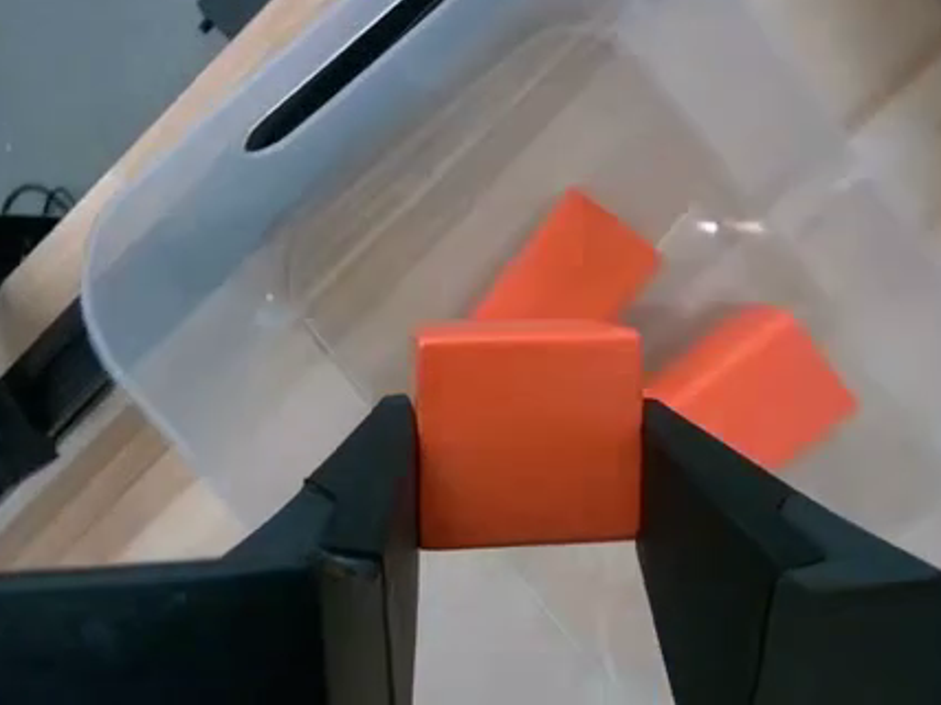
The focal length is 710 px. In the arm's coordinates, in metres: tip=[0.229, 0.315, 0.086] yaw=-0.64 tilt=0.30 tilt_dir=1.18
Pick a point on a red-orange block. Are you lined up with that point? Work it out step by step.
Red-orange block: pixel (528, 396)
Going straight down, the gripper lands at: (547, 440)
Offset right in the image ≈ -0.003 m
Offset up in the image ≈ 0.009 m
Image right, in the arm's axes = (cos(yaw), sin(yaw)) = (cos(-0.64), sin(-0.64)) = (0.802, -0.597)
Image up, in the arm's axes = (-sin(yaw), cos(yaw)) = (0.597, 0.802)
Move = offset right × image right + offset up × image up = -0.003 × (0.802, -0.597) + 0.009 × (0.597, 0.802) = (0.003, 0.009) m
Target = tip + move = (0.229, 0.315) + (0.003, 0.009) = (0.232, 0.324) m
Distance to move = √(0.003² + 0.009²) = 0.009 m
Lined up (within 0.02 m)? 0.009 < 0.02, so yes
